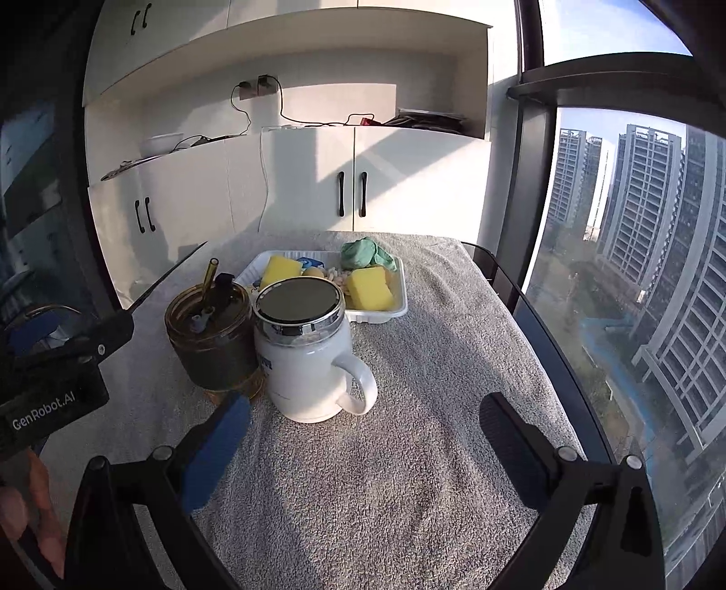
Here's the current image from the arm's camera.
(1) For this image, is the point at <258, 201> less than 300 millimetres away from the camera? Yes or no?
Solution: No
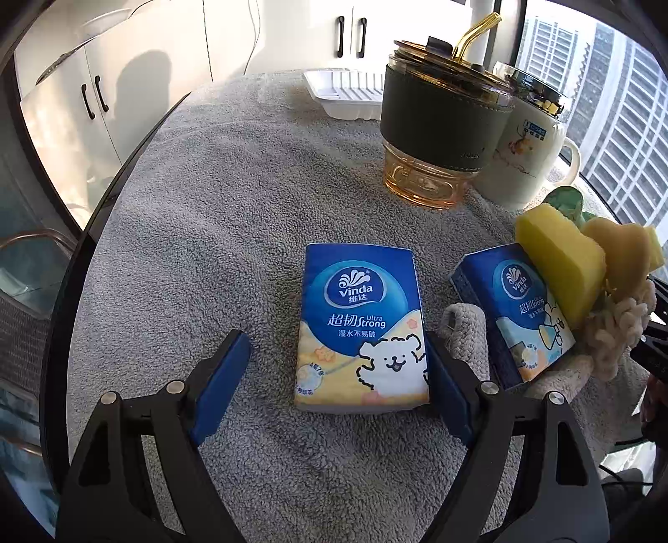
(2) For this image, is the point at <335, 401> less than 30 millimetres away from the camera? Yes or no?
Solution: No
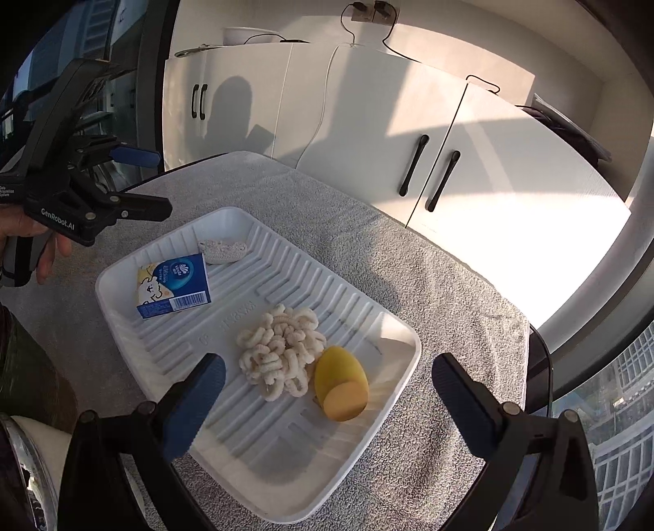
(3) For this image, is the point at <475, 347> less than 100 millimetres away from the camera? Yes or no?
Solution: No
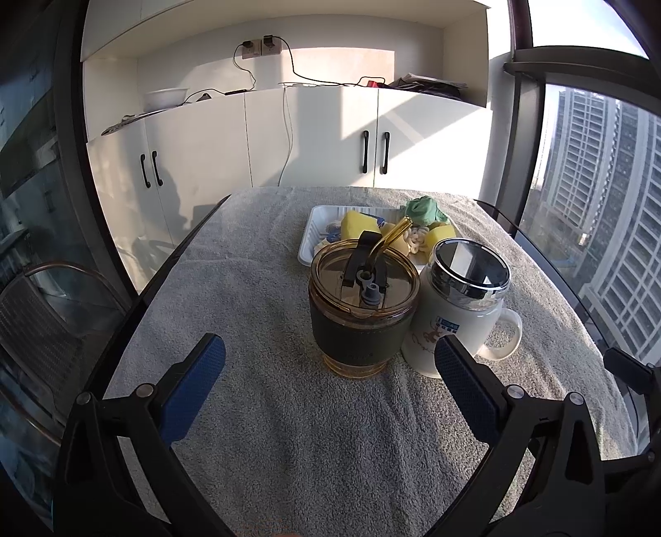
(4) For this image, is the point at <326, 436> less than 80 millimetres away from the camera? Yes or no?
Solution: No
